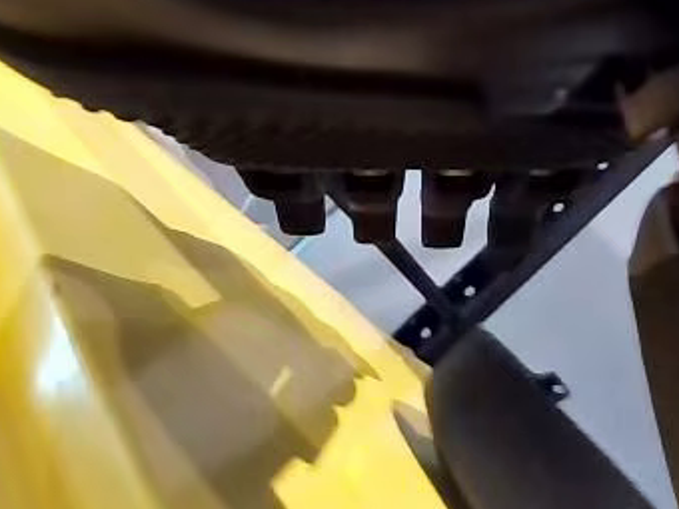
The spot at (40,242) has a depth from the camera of 9.6 centimeters.
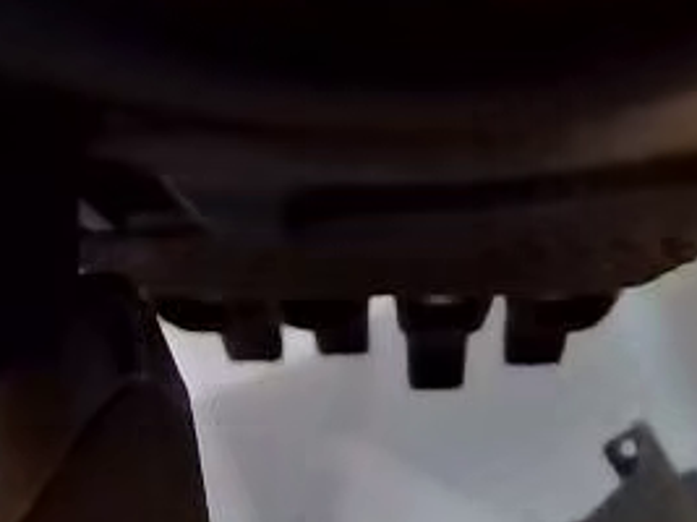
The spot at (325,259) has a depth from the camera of 7.5 centimeters.
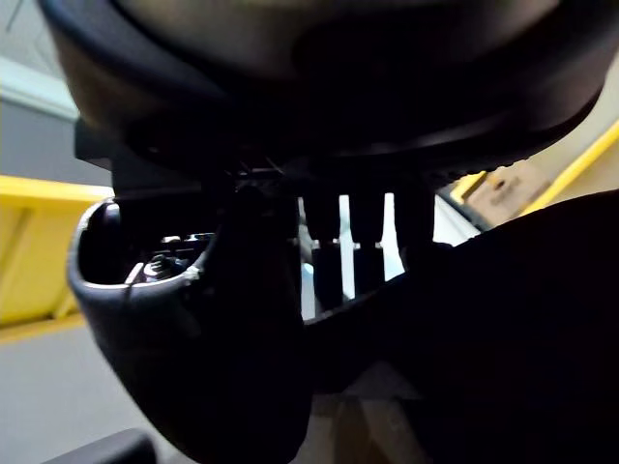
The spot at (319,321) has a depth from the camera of 7.2 centimeters.
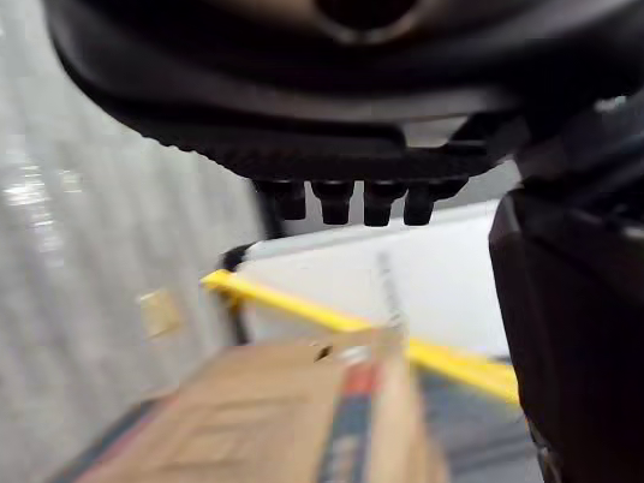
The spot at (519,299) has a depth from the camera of 5.7 centimeters.
